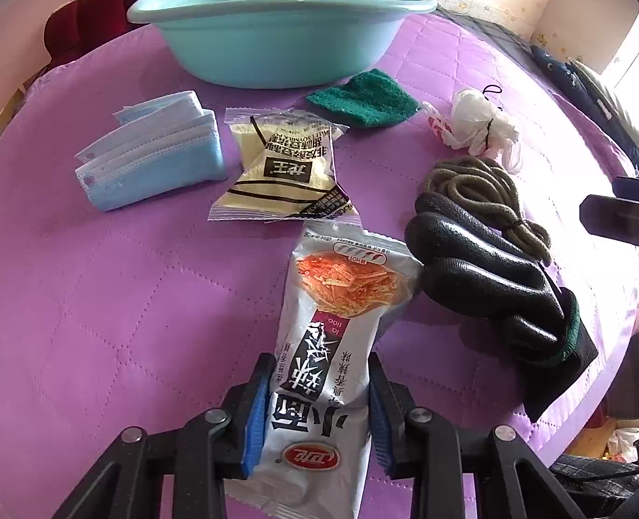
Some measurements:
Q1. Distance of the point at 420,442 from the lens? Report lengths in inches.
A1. 2.6in

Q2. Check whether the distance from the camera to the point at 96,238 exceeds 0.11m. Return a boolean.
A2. True

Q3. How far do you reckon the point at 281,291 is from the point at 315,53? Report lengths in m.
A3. 0.166m

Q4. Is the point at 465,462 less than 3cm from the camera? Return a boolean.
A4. False

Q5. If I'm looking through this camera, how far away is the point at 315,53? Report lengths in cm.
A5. 16.6cm

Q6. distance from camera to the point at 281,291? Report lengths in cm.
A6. 14.5cm

